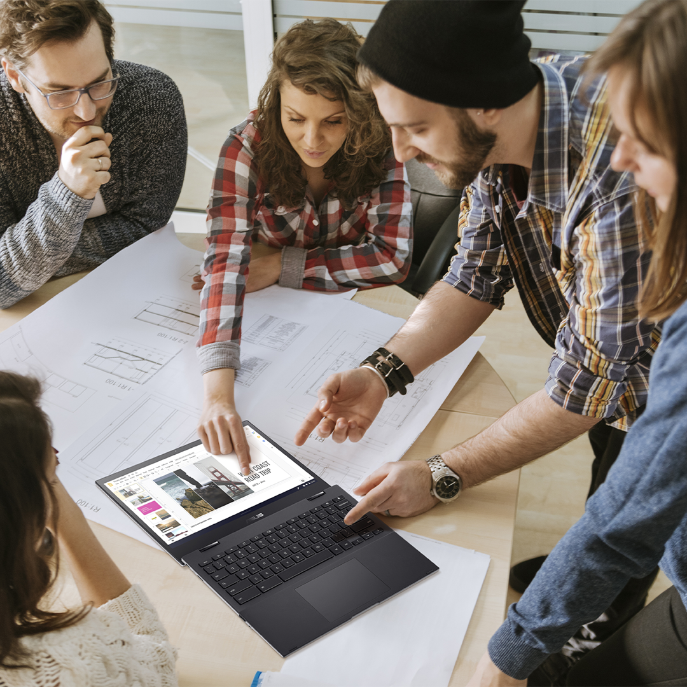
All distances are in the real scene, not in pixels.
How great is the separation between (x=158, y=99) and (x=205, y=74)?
75.4 inches

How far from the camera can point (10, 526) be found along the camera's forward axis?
24.7 inches

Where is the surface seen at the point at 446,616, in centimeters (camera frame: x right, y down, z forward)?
(14, 37, 87)

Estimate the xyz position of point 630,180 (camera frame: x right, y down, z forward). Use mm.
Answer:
(378, -214, 844)

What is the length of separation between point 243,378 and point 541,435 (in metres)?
0.58

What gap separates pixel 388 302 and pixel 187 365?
0.51m

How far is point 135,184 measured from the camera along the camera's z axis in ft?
5.59

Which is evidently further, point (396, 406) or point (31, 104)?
point (31, 104)

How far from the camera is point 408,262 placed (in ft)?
5.46

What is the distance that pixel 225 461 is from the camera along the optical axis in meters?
1.08

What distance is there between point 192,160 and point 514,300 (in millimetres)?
2023

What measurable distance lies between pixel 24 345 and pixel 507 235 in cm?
98

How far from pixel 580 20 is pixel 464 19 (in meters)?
2.24

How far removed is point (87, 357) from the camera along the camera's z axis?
1.31 metres

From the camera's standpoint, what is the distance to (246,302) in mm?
1527

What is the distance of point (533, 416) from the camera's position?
102cm

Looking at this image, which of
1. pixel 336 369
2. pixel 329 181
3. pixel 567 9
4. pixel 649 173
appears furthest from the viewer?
pixel 567 9

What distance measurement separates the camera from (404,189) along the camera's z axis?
5.35ft

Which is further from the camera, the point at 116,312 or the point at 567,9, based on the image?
the point at 567,9

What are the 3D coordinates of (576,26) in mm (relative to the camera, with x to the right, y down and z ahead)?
(992, -1349, 2723)

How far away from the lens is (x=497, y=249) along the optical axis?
1211 mm

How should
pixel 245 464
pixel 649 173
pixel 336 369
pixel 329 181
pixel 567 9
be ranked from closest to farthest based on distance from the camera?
pixel 649 173 < pixel 245 464 < pixel 336 369 < pixel 329 181 < pixel 567 9

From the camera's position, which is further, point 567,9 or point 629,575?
point 567,9
